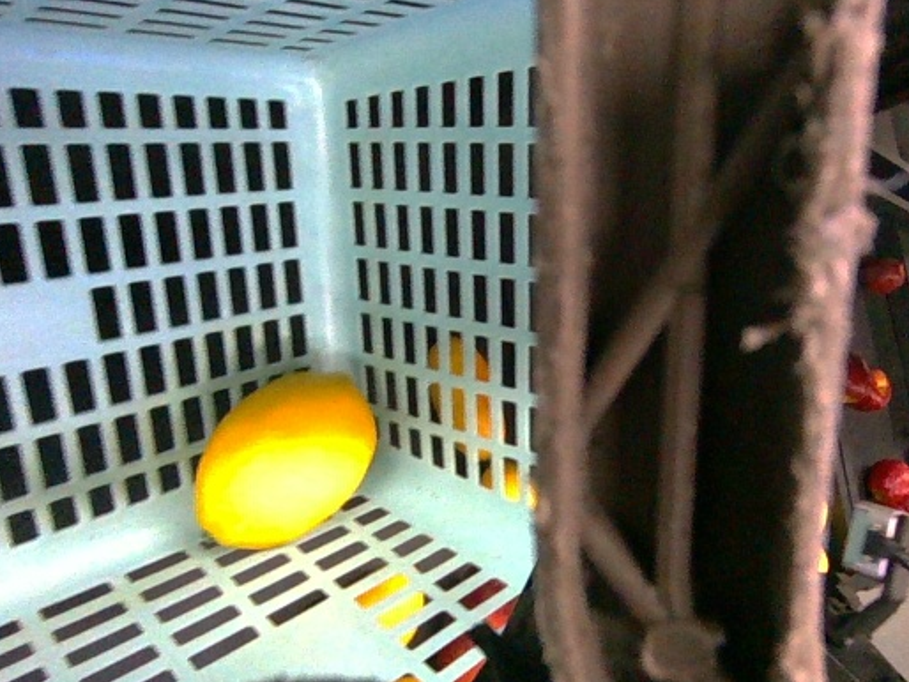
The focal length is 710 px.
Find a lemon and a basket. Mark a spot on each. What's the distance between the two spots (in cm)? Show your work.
Lemon: at (283, 458), depth ~ 29.0 cm
Basket: at (147, 615), depth ~ 26.8 cm
Gap in the image plane ~ 7.2 cm
Depth gap = 29.0 - 26.8 = 2.2 cm
Distance = sqrt(gap in the image plane**2 + depth gap**2) = sqrt(7.2**2 + 2.2**2) = 7.5 cm
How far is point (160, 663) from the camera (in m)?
0.248
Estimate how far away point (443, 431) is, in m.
0.323
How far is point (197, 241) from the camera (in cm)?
29.3
